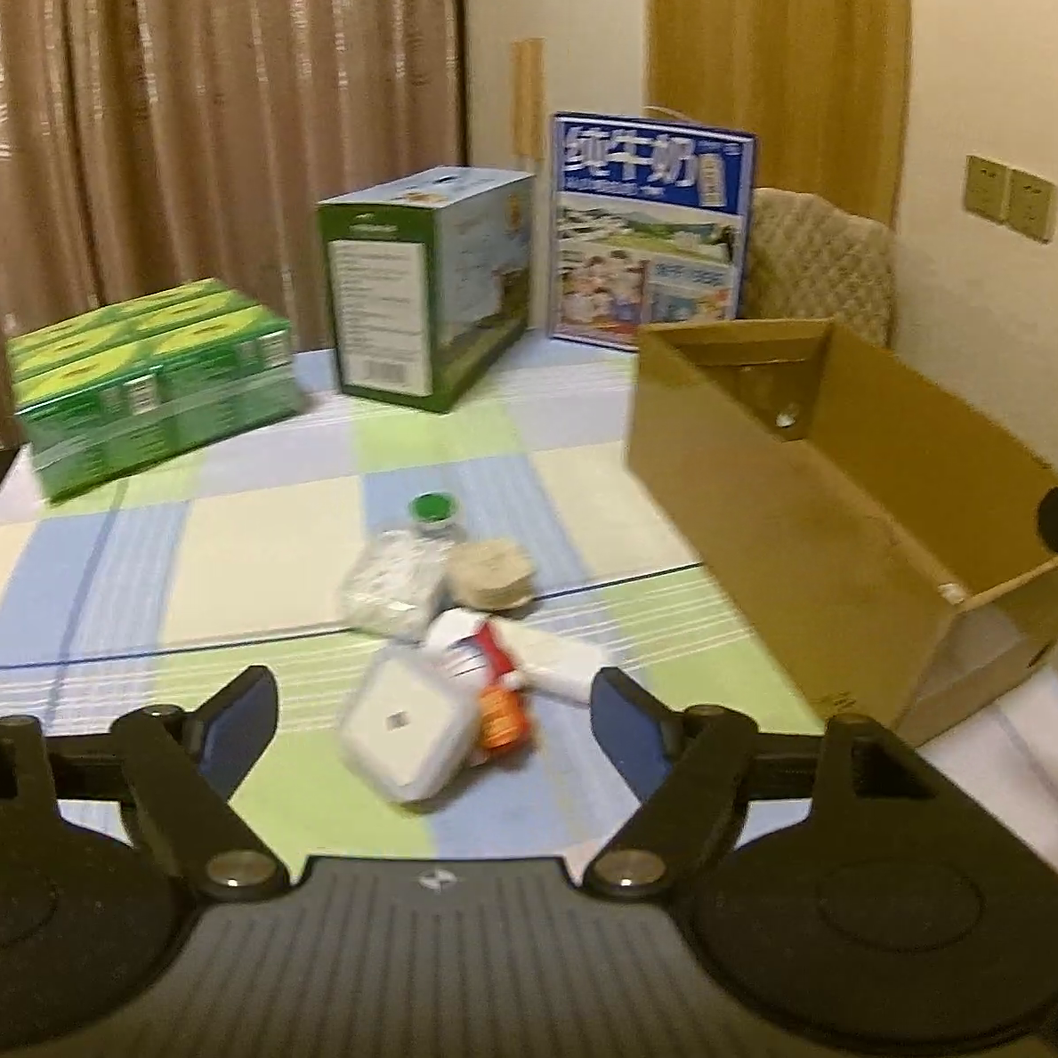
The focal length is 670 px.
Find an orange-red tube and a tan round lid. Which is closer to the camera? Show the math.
Orange-red tube: pixel (504, 707), depth: about 31.6 cm
Tan round lid: pixel (492, 571), depth: about 40.5 cm
Compare the depths: 31.6 < 40.5
Closer to the camera: orange-red tube
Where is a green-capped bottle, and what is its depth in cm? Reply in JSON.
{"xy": [432, 512], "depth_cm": 46.3}
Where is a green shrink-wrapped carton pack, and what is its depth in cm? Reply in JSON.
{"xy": [157, 378], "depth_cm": 53.8}
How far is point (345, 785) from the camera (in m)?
0.322
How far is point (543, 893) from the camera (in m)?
0.057
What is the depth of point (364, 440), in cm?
60.4
